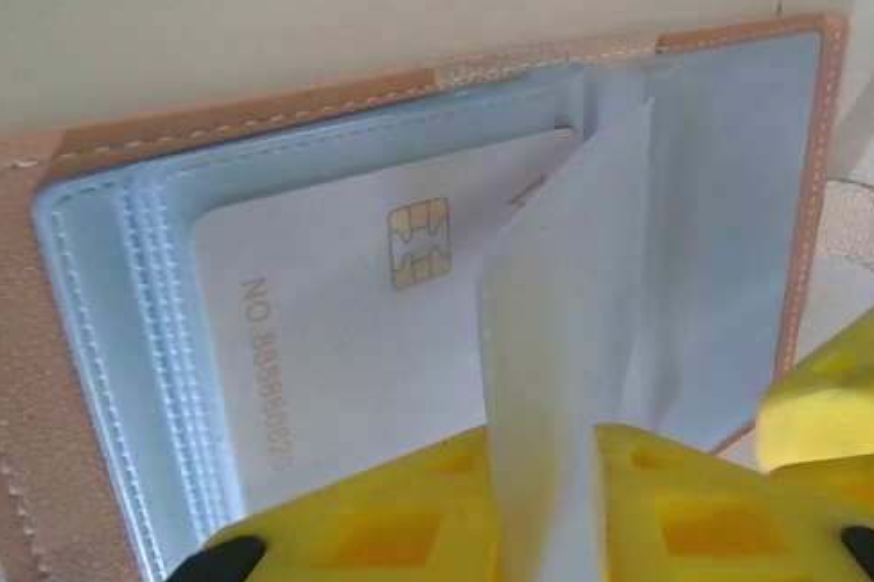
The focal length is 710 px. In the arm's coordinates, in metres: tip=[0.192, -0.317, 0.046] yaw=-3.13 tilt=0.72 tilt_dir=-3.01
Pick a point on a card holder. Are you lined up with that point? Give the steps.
Card holder: pixel (115, 198)
Spot straight below the gripper: (463, 388)
Offset right in the picture ~ -0.039 m
Offset up in the picture ~ 0.040 m
Picture right, in the arm's axes = (cos(yaw), sin(yaw)) = (cos(-3.13), sin(-3.13)) = (-1.000, -0.012)
Picture up, in the arm's axes = (-sin(yaw), cos(yaw)) = (0.012, -1.000)
Move = offset right * picture right + offset up * picture up = -0.039 * (-1.000, -0.012) + 0.040 * (0.012, -1.000) = (0.039, -0.040) m
Target = tip + move = (0.192, -0.317) + (0.039, -0.040) = (0.231, -0.357) m
Length of the move = sqrt(0.039**2 + (-0.040)**2) = 0.056 m
Lined up (within 0.02 m)? 0.056 >= 0.02, so no
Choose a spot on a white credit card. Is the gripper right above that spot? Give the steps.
White credit card: pixel (338, 286)
Spot straight below the gripper: (463, 388)
Offset right in the picture ~ -0.017 m
Offset up in the picture ~ 0.023 m
Picture right, in the arm's axes = (cos(yaw), sin(yaw)) = (cos(-3.13), sin(-3.13)) = (-1.000, -0.012)
Picture up, in the arm's axes = (-sin(yaw), cos(yaw)) = (0.012, -1.000)
Move = offset right * picture right + offset up * picture up = -0.017 * (-1.000, -0.012) + 0.023 * (0.012, -1.000) = (0.017, -0.023) m
Target = tip + move = (0.192, -0.317) + (0.017, -0.023) = (0.209, -0.340) m
Length of the move = sqrt(0.017**2 + (-0.023)**2) = 0.029 m
Lined up (within 0.02 m)? 0.029 >= 0.02, so no
